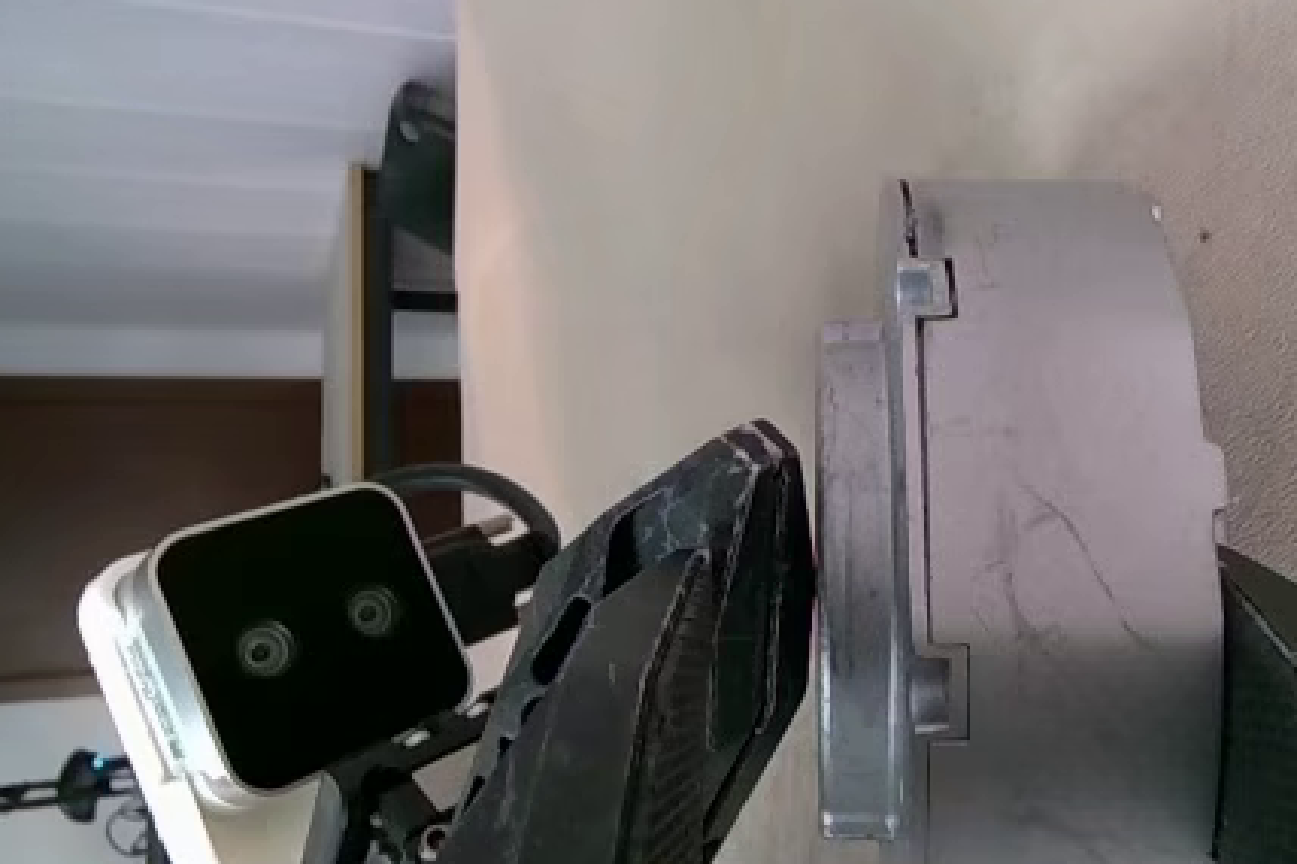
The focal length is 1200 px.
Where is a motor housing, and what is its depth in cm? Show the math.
Pixel: (1068, 598)
Opposite edges: (819, 597), (1222, 597)
Size in pixels = 1222 - 819 = 403 px
Real size ≈ 3.0 cm
Distance from the camera = focal length * real size / size in pixels = 1200 * 3.0 / 403 = 8.9 cm
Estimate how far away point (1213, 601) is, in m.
0.082
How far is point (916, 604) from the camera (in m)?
0.082
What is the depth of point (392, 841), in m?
0.168
